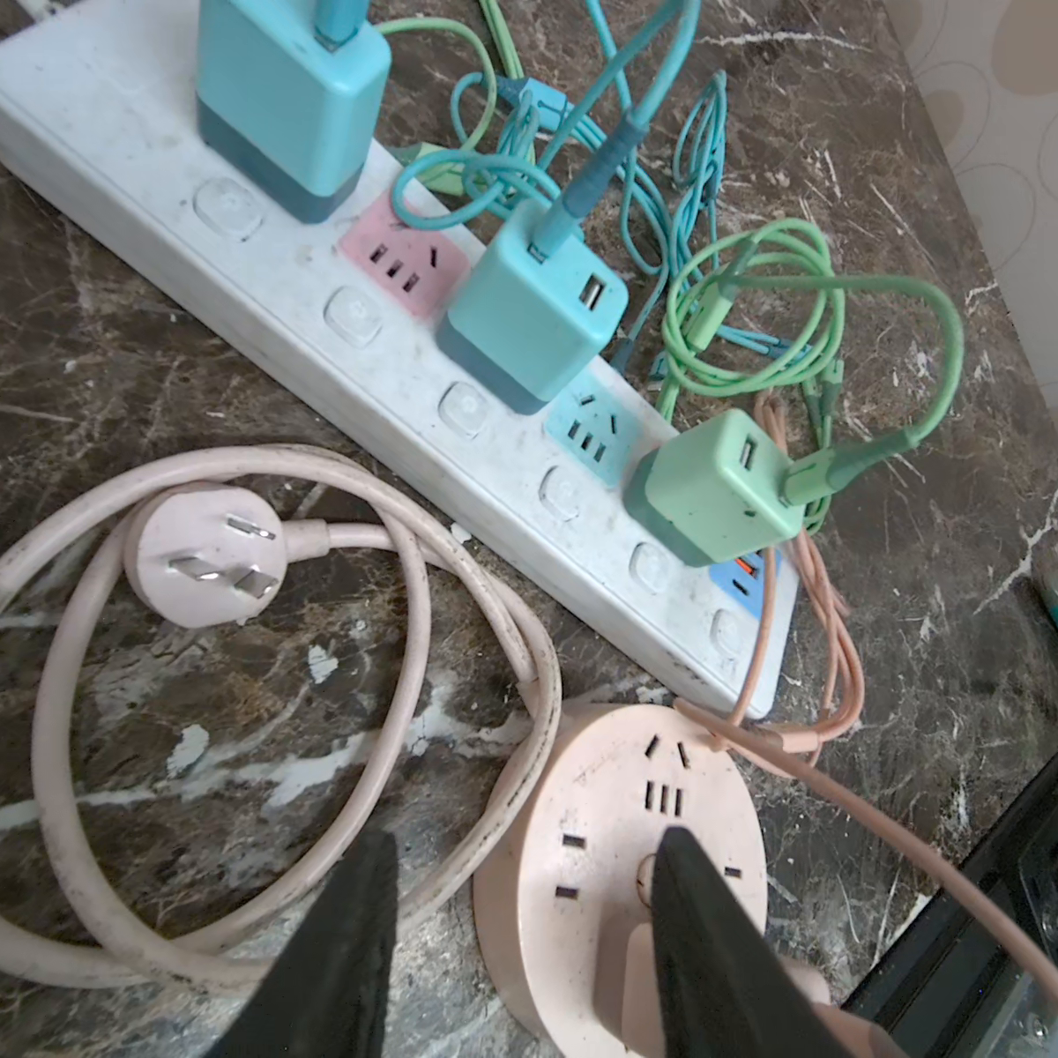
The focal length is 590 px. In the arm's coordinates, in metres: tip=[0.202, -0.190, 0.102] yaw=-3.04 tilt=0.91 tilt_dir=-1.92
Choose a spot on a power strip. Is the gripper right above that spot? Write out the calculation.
Power strip: at (85, 90)
Where the gripper would land: (363, 817)
Error right in the picture ≈ -0.093 m
Error up in the picture ≈ 0.170 m
Picture right, in the arm's axes = (cos(yaw), sin(yaw)) = (cos(-3.04), sin(-3.04)) = (-0.995, -0.101)
Picture up, in the arm's axes = (-sin(yaw), cos(yaw)) = (0.101, -0.995)
Move = error right · picture right + error up · picture up = -0.093 · (-0.995, -0.101) + 0.170 · (0.101, -0.995) = (0.110, -0.160) m
Target = tip + move = (0.202, -0.190) + (0.110, -0.160) = (0.312, -0.350) m
Distance to move = √(0.110² + (-0.160)²) = 0.194 m
Lined up (within 0.02 m)? 0.194 ≥ 0.02, so no
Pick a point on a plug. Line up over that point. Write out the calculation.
Plug: at (291, 82)
Where the gripper would land: (363, 817)
Error right in the picture ≈ -0.047 m
Error up in the picture ≈ 0.159 m
Picture right, in the arm's axes = (cos(yaw), sin(yaw)) = (cos(-3.04), sin(-3.04)) = (-0.995, -0.101)
Picture up, in the arm's axes = (-sin(yaw), cos(yaw)) = (0.101, -0.995)
Move = error right · picture right + error up · picture up = -0.047 · (-0.995, -0.101) + 0.159 · (0.101, -0.995) = (0.063, -0.153) m
Target = tip + move = (0.202, -0.190) + (0.063, -0.153) = (0.265, -0.343) m
Distance to move = √(0.063² + (-0.153)²) = 0.165 m
Lined up to begin with (within 0.02 m)? 0.165 ≥ 0.02, so no
